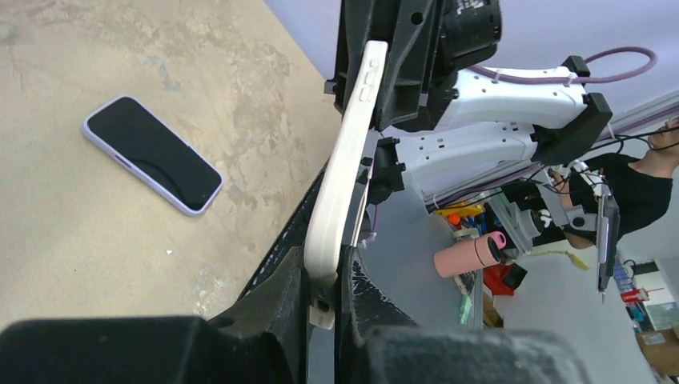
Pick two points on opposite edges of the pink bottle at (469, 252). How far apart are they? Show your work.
True size ≈ 6.6 cm
Opposite edges: (466, 240), (475, 269)
Size in pixels = √((475 − 466)² + (269 − 240)²) = 30 px
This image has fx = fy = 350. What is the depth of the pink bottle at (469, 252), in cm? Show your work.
Depth = focal length × true size ÷ size in pixels = 350 × 6.6 ÷ 30 = 77.0 cm
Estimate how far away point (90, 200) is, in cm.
33.4
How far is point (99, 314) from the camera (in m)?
0.31
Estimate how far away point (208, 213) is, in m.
0.43
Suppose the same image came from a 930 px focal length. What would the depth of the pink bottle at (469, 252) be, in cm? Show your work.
Depth = focal length × true size ÷ size in pixels = 930 × 6.6 ÷ 30 = 204.6 cm
